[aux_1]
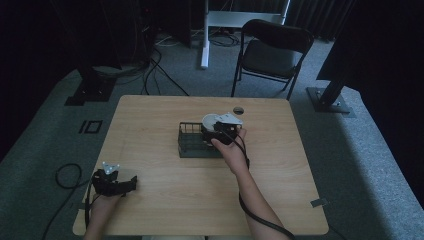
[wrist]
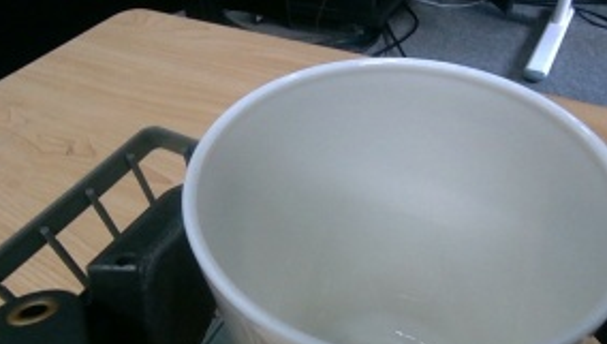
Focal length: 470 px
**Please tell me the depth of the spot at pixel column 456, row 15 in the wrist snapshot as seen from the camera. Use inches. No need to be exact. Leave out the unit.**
65

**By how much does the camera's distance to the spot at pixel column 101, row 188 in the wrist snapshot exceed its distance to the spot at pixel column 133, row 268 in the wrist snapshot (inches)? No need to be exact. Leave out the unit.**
4

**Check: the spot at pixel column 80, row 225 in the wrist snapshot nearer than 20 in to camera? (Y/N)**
Y

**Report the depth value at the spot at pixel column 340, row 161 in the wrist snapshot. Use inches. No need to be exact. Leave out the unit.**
4

